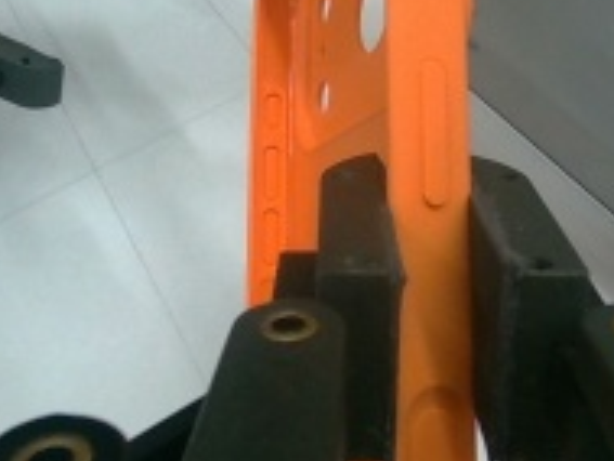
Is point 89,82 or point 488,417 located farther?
point 89,82

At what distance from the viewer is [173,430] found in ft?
0.230

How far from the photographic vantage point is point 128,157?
1.070 feet

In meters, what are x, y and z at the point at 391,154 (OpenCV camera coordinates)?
(0.011, -0.010, 0.094)

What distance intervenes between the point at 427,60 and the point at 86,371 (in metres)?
0.212

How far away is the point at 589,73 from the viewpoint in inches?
8.86

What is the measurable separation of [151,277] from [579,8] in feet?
0.614

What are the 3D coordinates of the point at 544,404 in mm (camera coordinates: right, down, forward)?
(26, 19, 77)

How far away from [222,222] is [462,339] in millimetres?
214

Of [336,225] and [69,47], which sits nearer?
[336,225]

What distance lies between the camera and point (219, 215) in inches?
11.73

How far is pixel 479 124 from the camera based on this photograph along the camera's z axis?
0.298 meters

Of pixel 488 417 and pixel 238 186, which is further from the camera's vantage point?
pixel 238 186

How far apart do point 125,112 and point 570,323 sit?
0.300 m

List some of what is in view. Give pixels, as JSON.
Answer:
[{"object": "case", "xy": [355, 118]}]

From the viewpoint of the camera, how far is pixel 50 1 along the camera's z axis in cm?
40.4

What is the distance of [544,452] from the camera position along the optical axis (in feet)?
0.259

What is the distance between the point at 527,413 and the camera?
7.8 centimetres
